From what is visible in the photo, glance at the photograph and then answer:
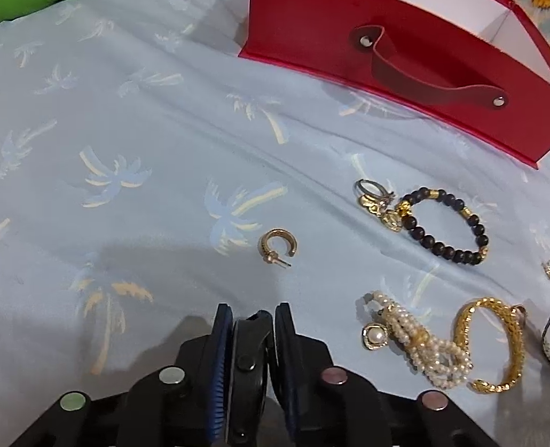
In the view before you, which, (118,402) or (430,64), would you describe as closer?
(118,402)

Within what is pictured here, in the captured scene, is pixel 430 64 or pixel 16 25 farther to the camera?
pixel 16 25

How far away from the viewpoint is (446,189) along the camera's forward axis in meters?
0.213

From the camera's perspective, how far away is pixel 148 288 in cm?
14.2

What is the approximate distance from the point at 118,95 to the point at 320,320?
0.661 feet

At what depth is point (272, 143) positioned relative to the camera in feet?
0.667

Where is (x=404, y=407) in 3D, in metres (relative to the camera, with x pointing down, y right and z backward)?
(0.048, 0.035, -0.072)

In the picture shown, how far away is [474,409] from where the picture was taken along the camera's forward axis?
0.440ft

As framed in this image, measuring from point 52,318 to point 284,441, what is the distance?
0.120 meters

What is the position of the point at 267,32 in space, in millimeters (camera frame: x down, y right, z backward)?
(-155, -4, -235)

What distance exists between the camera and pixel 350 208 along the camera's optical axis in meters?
0.187

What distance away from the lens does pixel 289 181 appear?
18.9 cm

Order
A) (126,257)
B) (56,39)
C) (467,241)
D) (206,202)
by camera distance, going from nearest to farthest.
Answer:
(126,257), (206,202), (467,241), (56,39)

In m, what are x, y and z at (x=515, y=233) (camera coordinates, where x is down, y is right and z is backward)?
(0.007, 0.190, -0.208)

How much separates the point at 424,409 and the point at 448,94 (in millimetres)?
221

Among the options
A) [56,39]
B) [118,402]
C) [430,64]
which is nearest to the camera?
[118,402]

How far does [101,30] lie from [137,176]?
208 mm

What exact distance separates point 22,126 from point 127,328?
0.567 ft

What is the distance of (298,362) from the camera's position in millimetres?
86

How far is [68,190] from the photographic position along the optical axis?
0.160 m

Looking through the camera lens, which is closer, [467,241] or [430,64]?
[467,241]

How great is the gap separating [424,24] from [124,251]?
0.248 m

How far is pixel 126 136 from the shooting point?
188 millimetres
